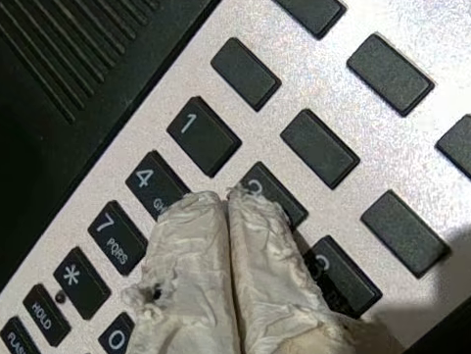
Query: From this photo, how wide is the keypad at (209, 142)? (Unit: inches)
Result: 0.4 inches
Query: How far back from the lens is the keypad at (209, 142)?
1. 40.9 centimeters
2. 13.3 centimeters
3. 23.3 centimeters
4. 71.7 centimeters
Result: 2.
